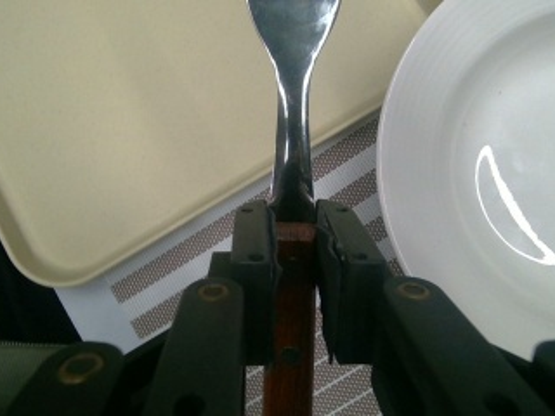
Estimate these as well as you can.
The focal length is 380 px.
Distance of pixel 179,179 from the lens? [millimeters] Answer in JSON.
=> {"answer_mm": 208}
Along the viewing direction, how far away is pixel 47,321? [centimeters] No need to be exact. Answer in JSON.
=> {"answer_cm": 24}
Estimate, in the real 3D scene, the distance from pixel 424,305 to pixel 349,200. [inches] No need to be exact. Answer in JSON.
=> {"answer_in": 6}
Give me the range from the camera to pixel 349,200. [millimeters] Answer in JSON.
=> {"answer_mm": 206}
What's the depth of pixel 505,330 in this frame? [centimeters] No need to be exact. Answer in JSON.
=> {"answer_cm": 17}
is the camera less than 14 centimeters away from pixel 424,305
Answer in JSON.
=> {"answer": true}
